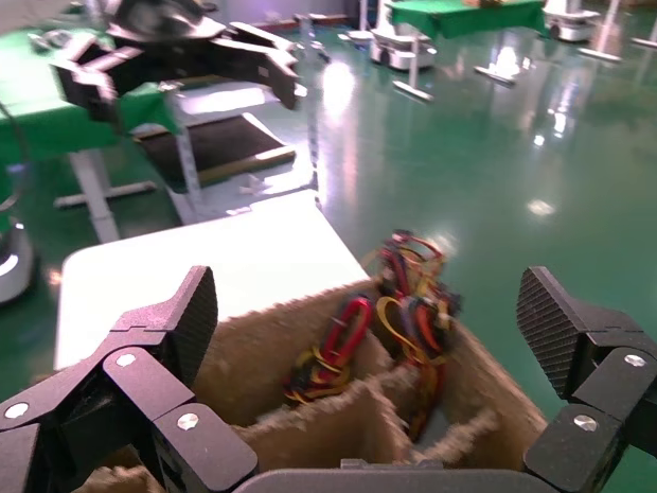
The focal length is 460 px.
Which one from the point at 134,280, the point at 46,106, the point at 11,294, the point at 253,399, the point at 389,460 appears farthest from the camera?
the point at 11,294

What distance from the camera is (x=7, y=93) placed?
1.31 m

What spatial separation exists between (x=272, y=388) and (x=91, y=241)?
2071 millimetres

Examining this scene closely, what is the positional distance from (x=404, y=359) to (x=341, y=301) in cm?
9.0

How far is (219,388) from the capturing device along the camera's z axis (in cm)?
48.0

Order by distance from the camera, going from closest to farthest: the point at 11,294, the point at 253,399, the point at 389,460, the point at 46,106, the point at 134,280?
1. the point at 389,460
2. the point at 253,399
3. the point at 134,280
4. the point at 46,106
5. the point at 11,294

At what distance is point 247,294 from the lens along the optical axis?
94.9 centimetres

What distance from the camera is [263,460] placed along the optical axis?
16.44 inches

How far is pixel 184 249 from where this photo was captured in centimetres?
107.0

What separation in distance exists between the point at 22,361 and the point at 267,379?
5.199ft

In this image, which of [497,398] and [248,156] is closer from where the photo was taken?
[497,398]

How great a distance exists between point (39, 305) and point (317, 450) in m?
1.87

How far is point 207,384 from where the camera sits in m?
0.47

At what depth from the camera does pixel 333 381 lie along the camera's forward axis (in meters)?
0.48

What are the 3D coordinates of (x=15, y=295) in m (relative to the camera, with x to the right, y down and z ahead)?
(-1.264, 0.197, 1.871)

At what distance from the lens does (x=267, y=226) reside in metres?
1.15

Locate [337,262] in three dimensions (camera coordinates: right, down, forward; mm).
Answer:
(20, 35, 1025)

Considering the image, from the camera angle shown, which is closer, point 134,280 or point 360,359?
point 360,359

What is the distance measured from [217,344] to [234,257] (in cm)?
59.7

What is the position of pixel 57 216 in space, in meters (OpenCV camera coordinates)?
(-1.418, -0.155, 2.434)

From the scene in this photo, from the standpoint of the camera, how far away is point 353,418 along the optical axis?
0.43 m

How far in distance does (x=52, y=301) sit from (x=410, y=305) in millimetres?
1928

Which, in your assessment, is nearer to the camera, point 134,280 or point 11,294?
point 134,280
